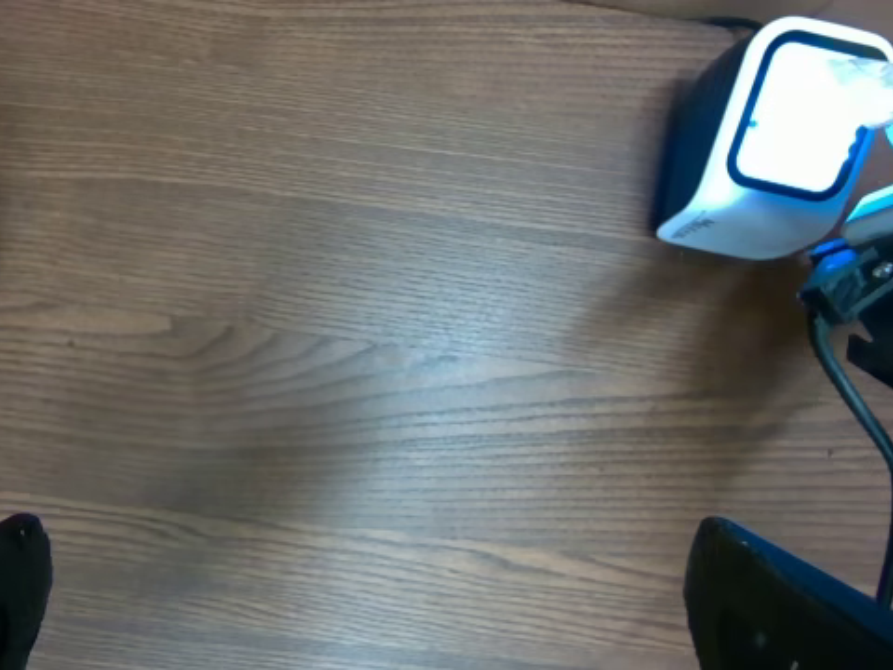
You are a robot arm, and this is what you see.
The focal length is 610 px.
(1) Quick one: lateral offset from the jaws to the white scanner at (x=778, y=134)?
Solution: Right 0.238m.
(2) wrist camera vertical offset from the gripper axis to the white scanner at (x=778, y=134)
Solution: Up 0.026m.
(3) Depth of the white scanner at (x=778, y=134) from the viewer?
Solution: 0.340m.
